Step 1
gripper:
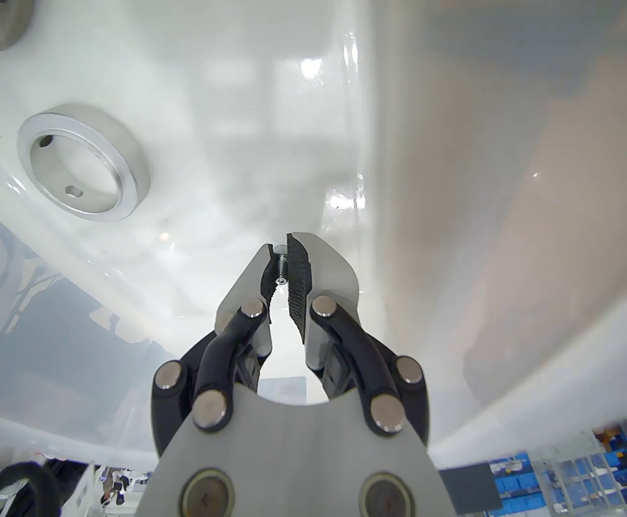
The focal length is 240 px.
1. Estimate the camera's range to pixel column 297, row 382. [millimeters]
148
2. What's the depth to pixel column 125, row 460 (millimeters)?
133
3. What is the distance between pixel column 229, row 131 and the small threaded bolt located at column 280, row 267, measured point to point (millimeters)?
66
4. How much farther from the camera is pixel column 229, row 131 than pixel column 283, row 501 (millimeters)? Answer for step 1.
53
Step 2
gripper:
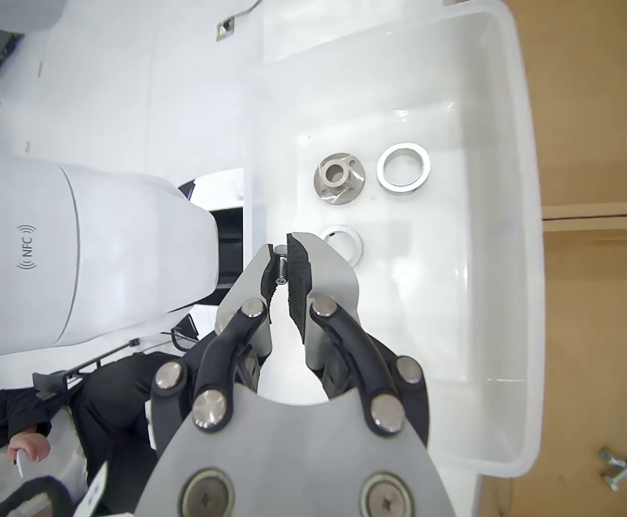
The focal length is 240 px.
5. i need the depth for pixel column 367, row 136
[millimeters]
255
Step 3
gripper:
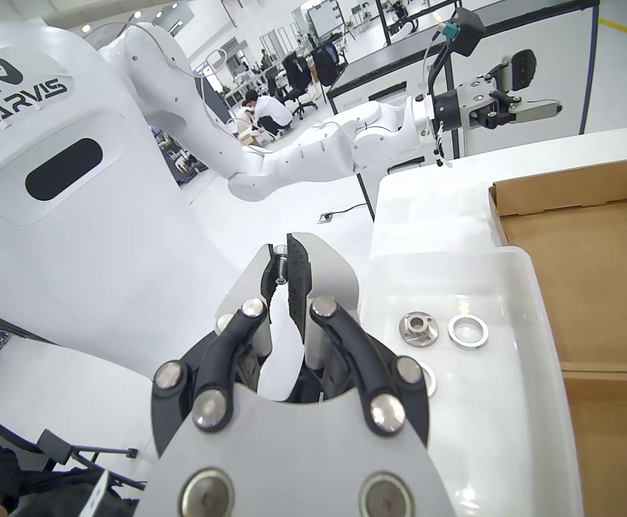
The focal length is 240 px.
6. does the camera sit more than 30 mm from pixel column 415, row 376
yes
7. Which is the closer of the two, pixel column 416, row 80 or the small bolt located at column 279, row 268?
small bolt located at column 279, row 268
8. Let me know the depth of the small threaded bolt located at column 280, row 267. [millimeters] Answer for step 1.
122
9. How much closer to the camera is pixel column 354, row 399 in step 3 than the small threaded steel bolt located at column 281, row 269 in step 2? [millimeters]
62
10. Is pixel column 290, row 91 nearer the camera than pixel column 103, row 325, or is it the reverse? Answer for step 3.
pixel column 103, row 325
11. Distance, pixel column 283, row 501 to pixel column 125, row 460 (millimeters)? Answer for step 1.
156
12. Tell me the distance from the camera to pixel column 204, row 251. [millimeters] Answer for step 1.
147
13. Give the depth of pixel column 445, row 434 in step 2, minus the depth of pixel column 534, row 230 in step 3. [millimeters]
-153
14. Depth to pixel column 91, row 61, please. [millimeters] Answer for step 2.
1814
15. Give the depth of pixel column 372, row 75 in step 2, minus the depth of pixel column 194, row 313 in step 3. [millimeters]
-93
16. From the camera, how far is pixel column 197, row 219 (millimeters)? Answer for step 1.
129
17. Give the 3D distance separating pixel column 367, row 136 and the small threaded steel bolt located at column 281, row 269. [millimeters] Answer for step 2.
207
